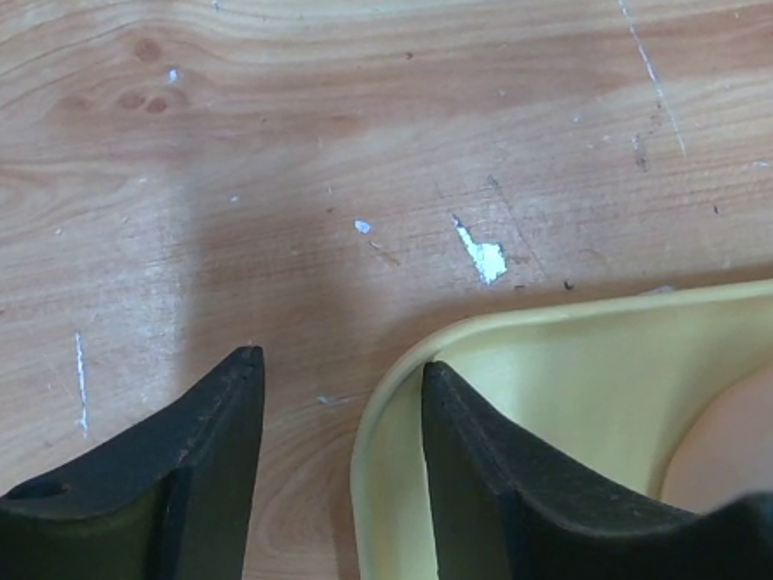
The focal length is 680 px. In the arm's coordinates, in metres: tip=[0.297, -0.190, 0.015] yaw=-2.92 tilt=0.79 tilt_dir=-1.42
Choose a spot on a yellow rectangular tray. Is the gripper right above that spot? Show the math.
Yellow rectangular tray: pixel (608, 378)
Going straight down, the gripper lands at: (338, 369)
Error right in the picture ≈ 0.064 m
Error up in the picture ≈ -0.002 m
Picture right, in the arm's axes = (cos(yaw), sin(yaw)) = (cos(-2.92), sin(-2.92)) = (-0.976, -0.220)
Picture up, in the arm's axes = (-sin(yaw), cos(yaw)) = (0.220, -0.976)
Move = error right · picture right + error up · picture up = 0.064 · (-0.976, -0.220) + (-0.002) · (0.220, -0.976) = (-0.063, -0.012) m
Goal = tip + move = (0.297, -0.190) + (-0.063, -0.012) = (0.234, -0.202) m
Distance to move = √((-0.063)² + (-0.012)²) = 0.064 m
Lined up (within 0.02 m)? 0.064 ≥ 0.02, so no
